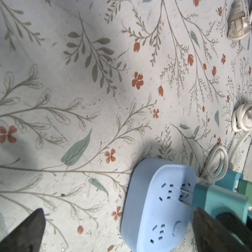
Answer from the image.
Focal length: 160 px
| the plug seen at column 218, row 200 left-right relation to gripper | right |
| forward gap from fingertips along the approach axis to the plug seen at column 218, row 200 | 0.04 metres |
